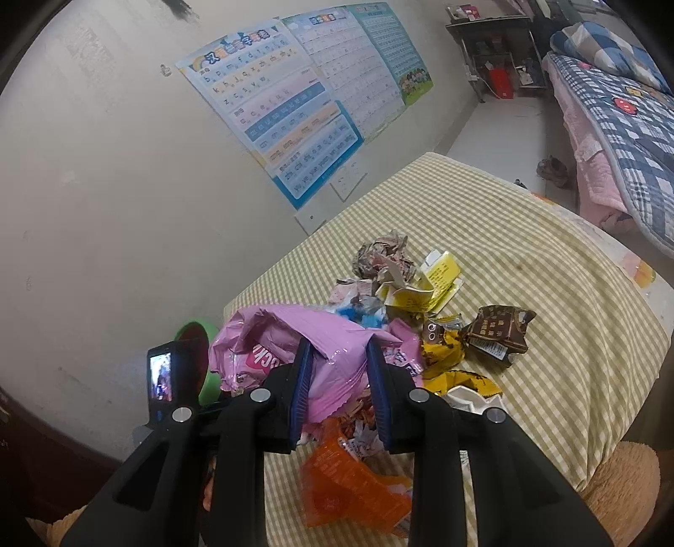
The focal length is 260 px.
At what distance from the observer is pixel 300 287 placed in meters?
0.421

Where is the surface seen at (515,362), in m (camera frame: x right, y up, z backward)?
(0.165, -0.072, -0.190)

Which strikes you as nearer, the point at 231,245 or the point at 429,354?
the point at 429,354

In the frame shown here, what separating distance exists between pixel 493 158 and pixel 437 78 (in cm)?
61.7

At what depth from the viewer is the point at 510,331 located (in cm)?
17.8

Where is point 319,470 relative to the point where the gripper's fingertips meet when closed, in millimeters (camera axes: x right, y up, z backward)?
(-15, -111, -37)

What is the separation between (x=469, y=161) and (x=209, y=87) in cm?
125.7

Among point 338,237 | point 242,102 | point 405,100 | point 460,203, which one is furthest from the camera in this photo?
point 405,100

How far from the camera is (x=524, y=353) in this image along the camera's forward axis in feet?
0.621

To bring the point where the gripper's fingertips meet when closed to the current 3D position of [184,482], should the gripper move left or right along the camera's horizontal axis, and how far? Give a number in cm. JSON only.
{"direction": "left", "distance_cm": 4.0}

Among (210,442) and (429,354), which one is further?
(429,354)

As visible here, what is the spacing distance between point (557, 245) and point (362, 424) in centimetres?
29.1

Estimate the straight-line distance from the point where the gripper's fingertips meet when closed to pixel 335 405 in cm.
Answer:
2.7

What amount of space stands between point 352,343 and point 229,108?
709 millimetres

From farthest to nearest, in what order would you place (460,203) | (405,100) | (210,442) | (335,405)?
(405,100) > (460,203) > (335,405) > (210,442)

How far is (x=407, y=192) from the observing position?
0.430 m

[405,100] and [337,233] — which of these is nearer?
[337,233]

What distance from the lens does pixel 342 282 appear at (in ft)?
0.971

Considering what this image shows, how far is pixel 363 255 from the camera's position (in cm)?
30.0

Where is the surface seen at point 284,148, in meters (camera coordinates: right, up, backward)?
(-0.153, 0.397, -0.676)

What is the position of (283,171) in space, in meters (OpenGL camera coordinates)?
(-0.156, 0.331, -0.696)

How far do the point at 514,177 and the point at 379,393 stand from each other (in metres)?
1.284

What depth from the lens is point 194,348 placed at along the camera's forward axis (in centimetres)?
20.9

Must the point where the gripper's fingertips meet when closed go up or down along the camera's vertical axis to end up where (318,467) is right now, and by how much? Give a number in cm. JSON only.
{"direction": "down", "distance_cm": 10.9}

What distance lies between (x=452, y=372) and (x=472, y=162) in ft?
4.410

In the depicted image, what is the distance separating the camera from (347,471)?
0.517ft

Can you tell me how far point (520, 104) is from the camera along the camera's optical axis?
1.249 metres
